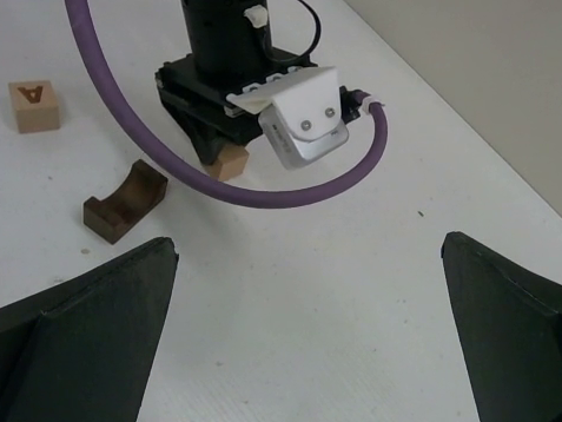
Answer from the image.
Q: When the lettered block at (33, 98) is moved to the tan block at (230, 164), does it go right or left in the photo?
A: Right
Q: in the photo, does the lettered block at (33, 98) have to go down or up to get to the tan block at (230, 164)?
A: Down
Q: Would the fingertips overshoot the level of the lettered block at (33, 98) were the gripper moved 10 cm forward along its axis? Yes or no?
A: No
